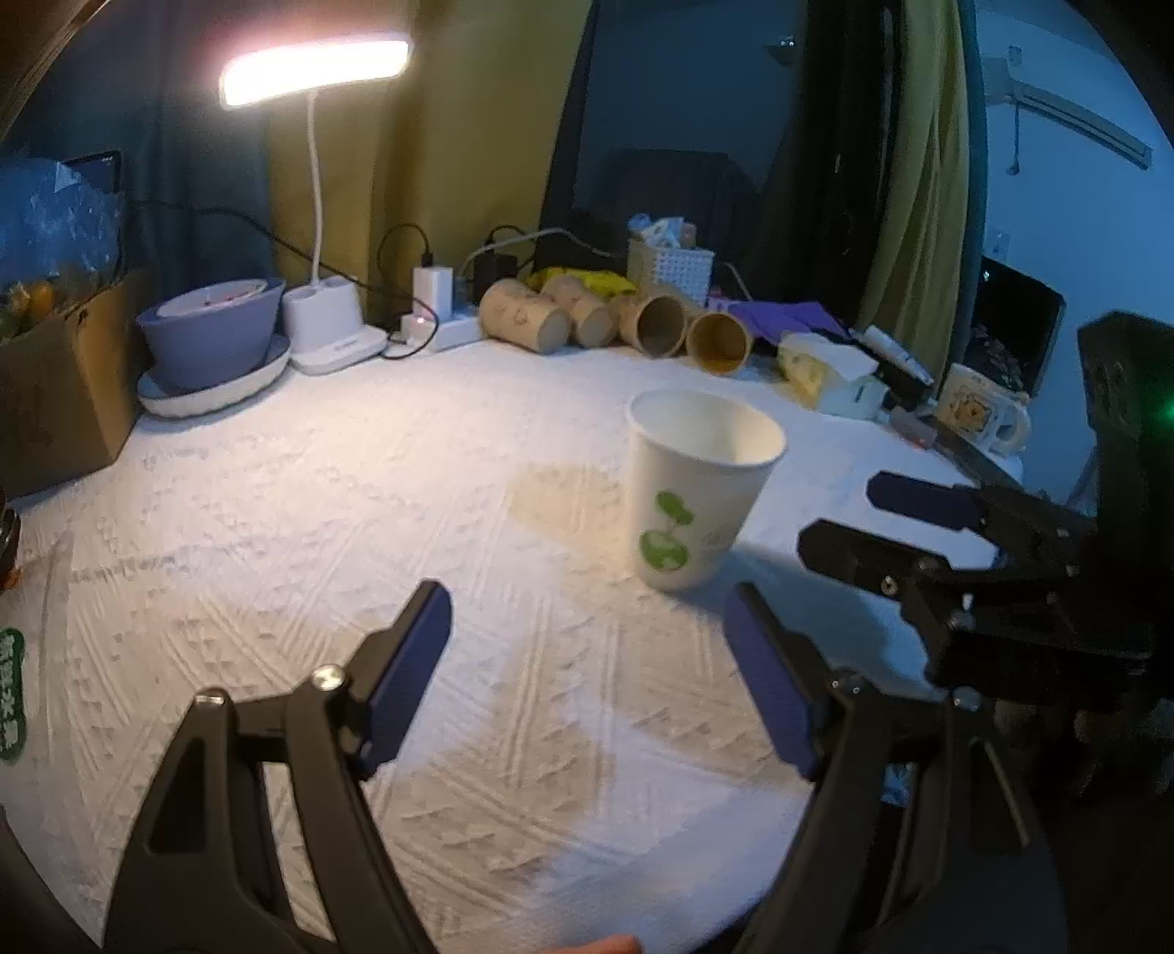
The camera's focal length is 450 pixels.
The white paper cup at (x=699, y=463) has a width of 6 cm.
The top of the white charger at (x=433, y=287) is 8 cm above the table.
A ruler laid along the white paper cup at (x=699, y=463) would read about 9 cm.
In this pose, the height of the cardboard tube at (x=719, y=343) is 6 cm.
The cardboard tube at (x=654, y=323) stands 7 cm high.
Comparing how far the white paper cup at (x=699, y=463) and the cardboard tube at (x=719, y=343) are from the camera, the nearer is the white paper cup.
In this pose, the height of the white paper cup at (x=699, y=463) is 8 cm.
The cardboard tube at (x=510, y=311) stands 6 cm high.
